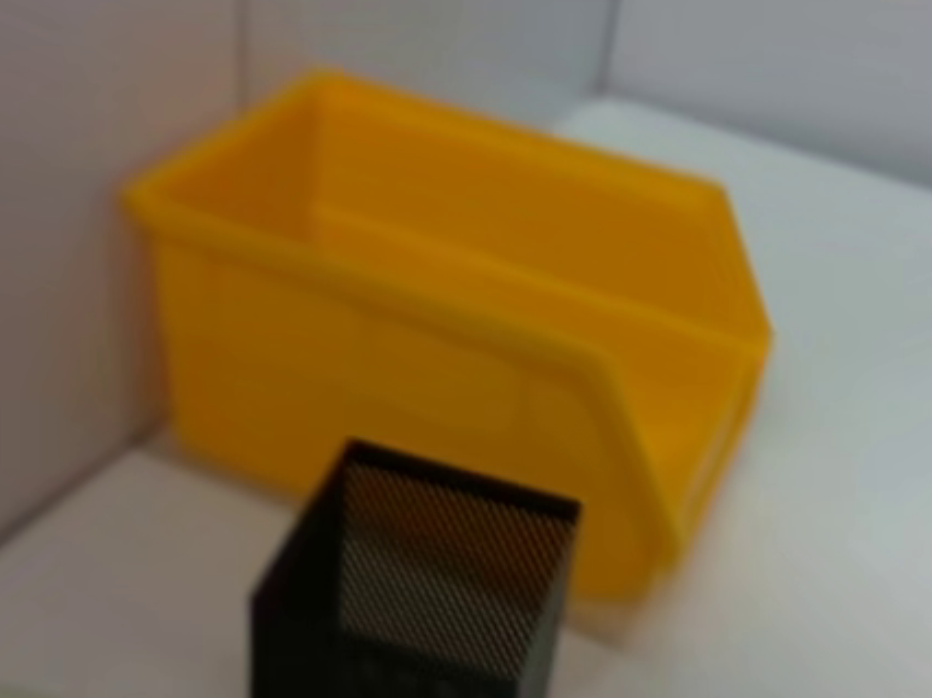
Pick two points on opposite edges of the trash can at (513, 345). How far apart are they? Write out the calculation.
True size ≈ 25.4 cm
Opposite edges: (133, 184), (739, 442)
Size in the image = sqrt((739 - 133)^2 + (442 - 184)^2) = 659 px
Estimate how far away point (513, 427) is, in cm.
45.8
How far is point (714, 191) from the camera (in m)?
0.525
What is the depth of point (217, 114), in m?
0.528
